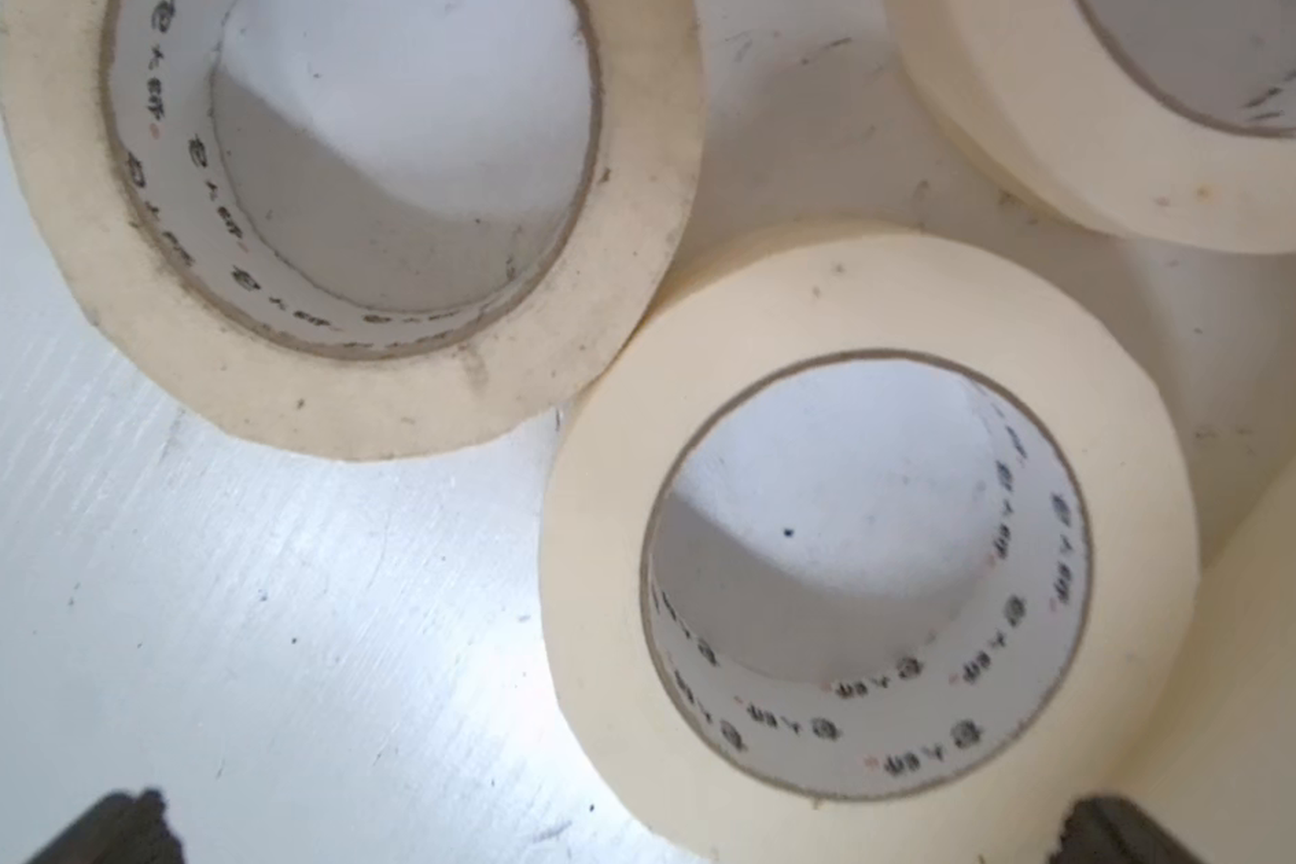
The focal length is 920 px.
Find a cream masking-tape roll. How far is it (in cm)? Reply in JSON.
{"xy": [350, 54], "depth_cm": 18.4}
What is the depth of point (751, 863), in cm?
17.3
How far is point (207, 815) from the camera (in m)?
0.210
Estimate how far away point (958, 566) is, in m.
0.201
